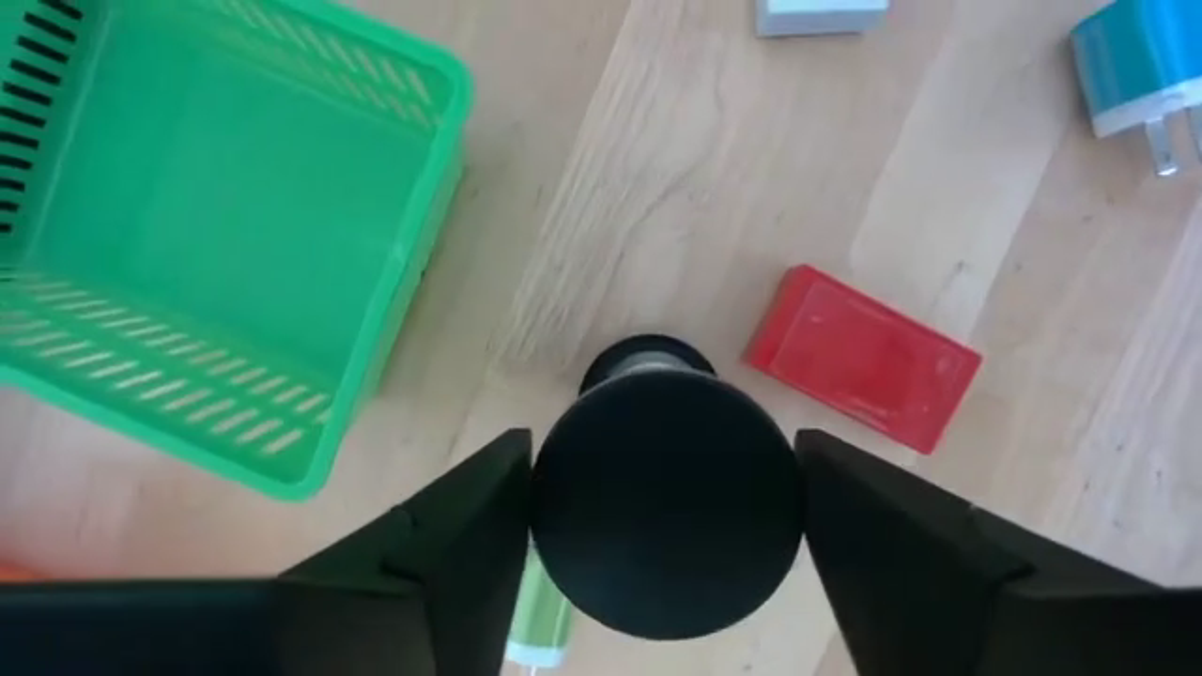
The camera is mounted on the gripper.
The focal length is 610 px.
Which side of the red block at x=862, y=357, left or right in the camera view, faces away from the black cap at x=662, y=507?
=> right
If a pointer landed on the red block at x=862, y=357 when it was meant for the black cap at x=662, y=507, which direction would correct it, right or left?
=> left
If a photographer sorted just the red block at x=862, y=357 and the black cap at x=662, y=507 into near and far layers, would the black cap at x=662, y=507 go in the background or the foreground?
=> the foreground
